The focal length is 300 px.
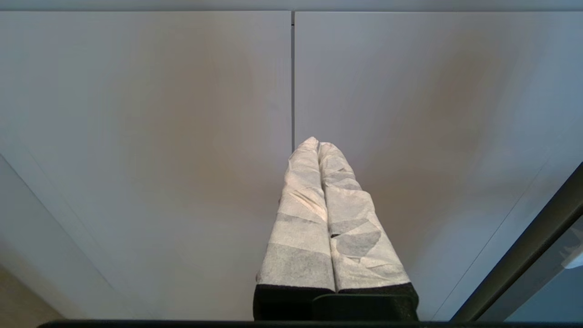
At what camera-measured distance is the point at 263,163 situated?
0.48 m

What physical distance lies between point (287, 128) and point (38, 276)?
1.665 feet

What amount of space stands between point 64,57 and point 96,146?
13.3 centimetres

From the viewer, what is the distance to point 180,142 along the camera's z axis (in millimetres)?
448

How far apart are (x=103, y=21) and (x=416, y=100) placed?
40.8cm

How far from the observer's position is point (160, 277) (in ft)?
2.22

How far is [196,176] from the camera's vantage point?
49.0cm

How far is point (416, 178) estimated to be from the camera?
50.3cm

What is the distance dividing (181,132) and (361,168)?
0.29 metres

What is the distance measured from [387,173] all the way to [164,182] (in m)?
0.37

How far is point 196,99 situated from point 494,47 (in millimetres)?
390

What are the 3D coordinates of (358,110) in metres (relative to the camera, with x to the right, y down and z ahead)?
(0.096, -0.082, 0.421)

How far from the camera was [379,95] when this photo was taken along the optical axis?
0.41m

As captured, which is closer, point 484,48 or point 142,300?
point 484,48

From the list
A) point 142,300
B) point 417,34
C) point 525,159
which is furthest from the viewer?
point 142,300

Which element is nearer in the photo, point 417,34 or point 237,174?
point 417,34

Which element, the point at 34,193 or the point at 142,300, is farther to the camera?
the point at 142,300

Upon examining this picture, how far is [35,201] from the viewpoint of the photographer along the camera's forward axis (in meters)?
0.52

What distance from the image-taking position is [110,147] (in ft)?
1.48

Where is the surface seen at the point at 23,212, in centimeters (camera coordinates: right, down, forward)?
(-44.8, 7.3, 49.4)

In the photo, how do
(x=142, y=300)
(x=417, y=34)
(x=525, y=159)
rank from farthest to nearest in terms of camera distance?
1. (x=142, y=300)
2. (x=525, y=159)
3. (x=417, y=34)

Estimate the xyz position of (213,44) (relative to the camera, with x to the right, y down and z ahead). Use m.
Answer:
(-0.095, -0.151, 0.361)

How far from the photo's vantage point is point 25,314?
493mm
